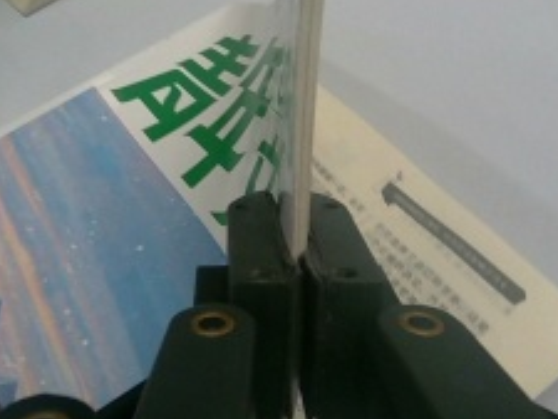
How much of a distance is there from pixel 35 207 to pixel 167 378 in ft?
0.55

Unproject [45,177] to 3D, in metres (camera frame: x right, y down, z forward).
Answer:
(-0.096, -0.013, 0.214)

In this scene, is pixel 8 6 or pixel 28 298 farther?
pixel 8 6

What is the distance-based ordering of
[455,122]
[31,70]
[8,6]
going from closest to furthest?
1. [455,122]
2. [31,70]
3. [8,6]

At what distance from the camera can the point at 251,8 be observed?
26.7 centimetres

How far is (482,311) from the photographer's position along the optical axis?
7.00 inches

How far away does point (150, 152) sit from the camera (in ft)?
0.72

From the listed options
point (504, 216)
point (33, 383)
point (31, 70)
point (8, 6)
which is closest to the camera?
point (33, 383)

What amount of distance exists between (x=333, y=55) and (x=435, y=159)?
7.0 cm

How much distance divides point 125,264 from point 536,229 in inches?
5.69

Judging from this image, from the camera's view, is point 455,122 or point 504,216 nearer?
point 504,216

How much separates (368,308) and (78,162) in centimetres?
17.2

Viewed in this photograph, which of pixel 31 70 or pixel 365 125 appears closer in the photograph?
pixel 365 125

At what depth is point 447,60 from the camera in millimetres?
240

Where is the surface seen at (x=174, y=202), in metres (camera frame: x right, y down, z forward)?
(-0.040, -0.003, 0.205)

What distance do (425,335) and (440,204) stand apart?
0.446 feet

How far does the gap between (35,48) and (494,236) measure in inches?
8.85

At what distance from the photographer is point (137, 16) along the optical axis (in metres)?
0.27

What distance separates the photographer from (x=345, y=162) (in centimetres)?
21.2

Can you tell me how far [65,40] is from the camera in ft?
0.85

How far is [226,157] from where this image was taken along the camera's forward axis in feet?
0.71

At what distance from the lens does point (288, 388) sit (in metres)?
0.08

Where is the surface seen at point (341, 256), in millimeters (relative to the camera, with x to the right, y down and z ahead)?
(9, 7, 85)
